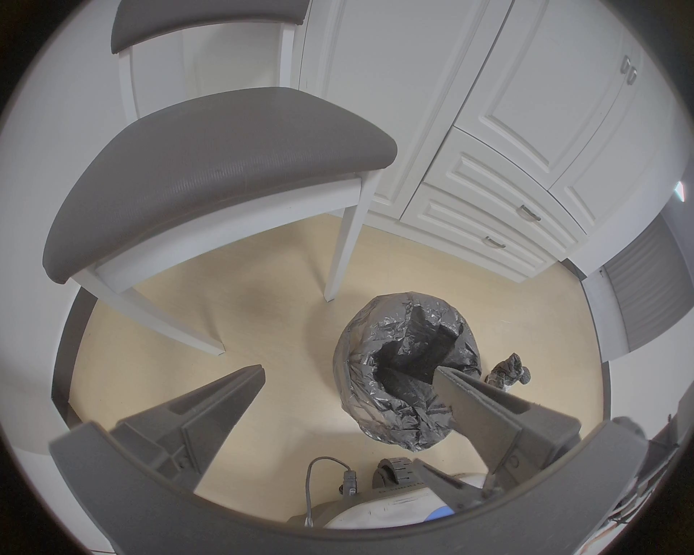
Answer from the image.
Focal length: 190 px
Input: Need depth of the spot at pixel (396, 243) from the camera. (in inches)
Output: Estimated at 28.2 inches.
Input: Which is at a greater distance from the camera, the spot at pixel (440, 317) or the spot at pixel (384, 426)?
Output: The more distant is the spot at pixel (440, 317).
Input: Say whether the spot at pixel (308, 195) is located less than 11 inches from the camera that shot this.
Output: yep
